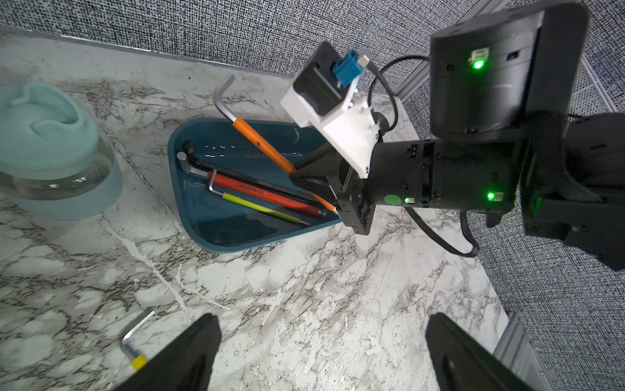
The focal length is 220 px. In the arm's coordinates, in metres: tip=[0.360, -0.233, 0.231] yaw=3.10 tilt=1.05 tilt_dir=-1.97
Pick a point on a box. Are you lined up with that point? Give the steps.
Box: at (219, 233)
Going straight down, the gripper lands at: (224, 322)
Gap right in the image ≈ -0.025 m
Gap up in the image ≈ 0.097 m
Image right, in the arm's axes = (cos(yaw), sin(yaw)) = (cos(3.10), sin(3.10)) = (-0.999, 0.042)
Image up, in the arm's axes = (-sin(yaw), cos(yaw)) = (-0.042, -0.999)
Move = gap right · image right + gap up · image up = -0.025 · (-0.999, 0.042) + 0.097 · (-0.042, -0.999) = (0.021, -0.098) m
Target = tip + move = (0.360, -0.233) + (0.021, -0.098) = (0.381, -0.331) m
Distance to move = √(0.021² + (-0.098)²) = 0.100 m
Lined up (within 0.02 m)? 0.100 ≥ 0.02, so no
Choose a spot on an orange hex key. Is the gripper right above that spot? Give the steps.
Orange hex key: at (259, 142)
Going straight down, the gripper lands at: (224, 322)
Gap right in the image ≈ -0.021 m (as if seen from straight overhead; perspective puts the point's pixel right of the landing spot)
Gap up in the image ≈ 0.139 m
Image right, in the arm's axes = (cos(yaw), sin(yaw)) = (cos(3.10), sin(3.10)) = (-0.999, 0.042)
Image up, in the arm's axes = (-sin(yaw), cos(yaw)) = (-0.042, -0.999)
Move = gap right · image right + gap up · image up = -0.021 · (-0.999, 0.042) + 0.139 · (-0.042, -0.999) = (0.015, -0.140) m
Target = tip + move = (0.360, -0.233) + (0.015, -0.140) = (0.375, -0.373) m
Distance to move = √(0.015² + (-0.140)²) = 0.141 m
Lined up (within 0.02 m)? 0.141 ≥ 0.02, so no
